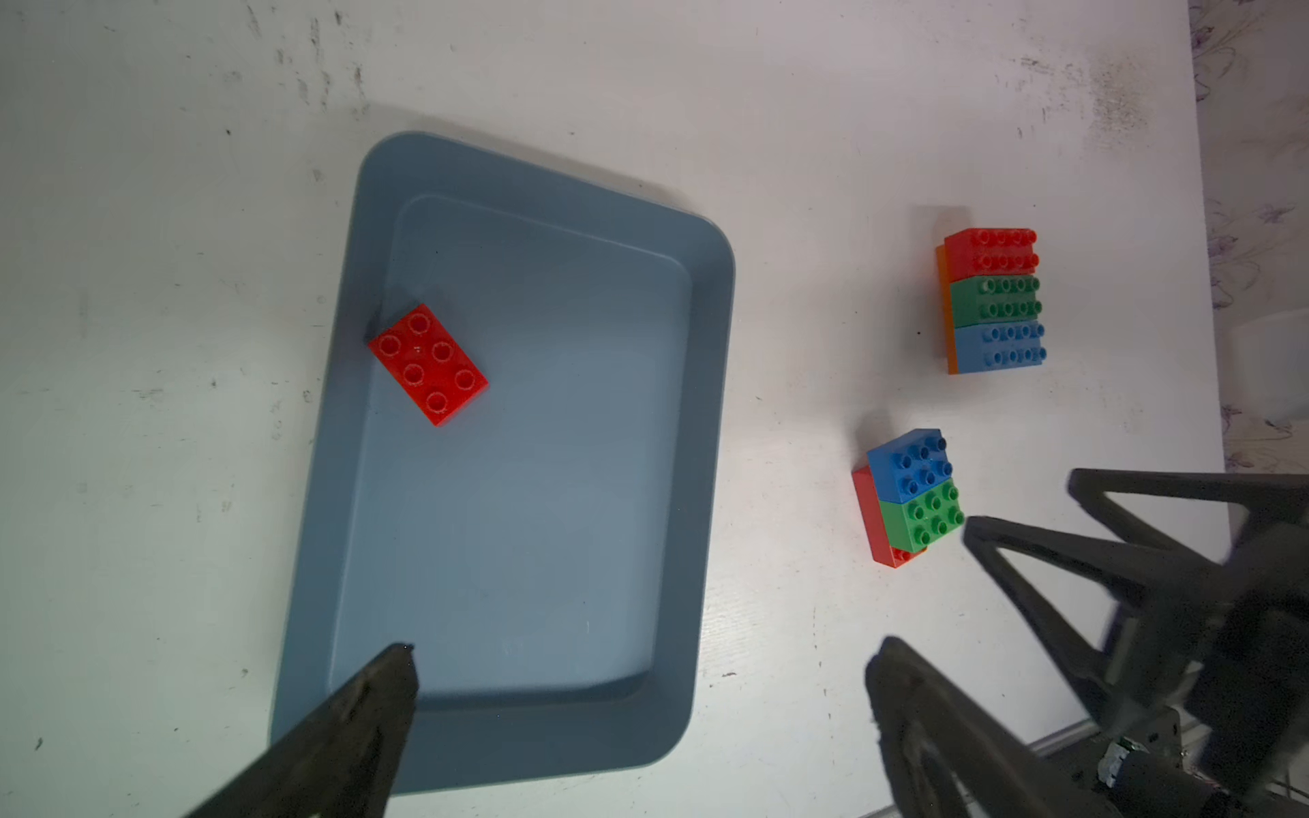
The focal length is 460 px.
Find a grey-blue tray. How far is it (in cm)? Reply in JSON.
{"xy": [506, 538], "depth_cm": 25.0}
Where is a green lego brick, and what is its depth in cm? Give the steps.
Pixel: (920, 521)
Opposite edges: (885, 530), (959, 508)
Size in the image = √((959 - 885)² + (530 - 508)²) = 77 px
Physical size ≈ 5.2 cm
Depth = focal length · physical size / size in the image = 460 · 5.2 / 77 = 31.1 cm
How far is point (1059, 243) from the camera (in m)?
0.413
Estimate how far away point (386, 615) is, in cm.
23.0
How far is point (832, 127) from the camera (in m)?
0.333
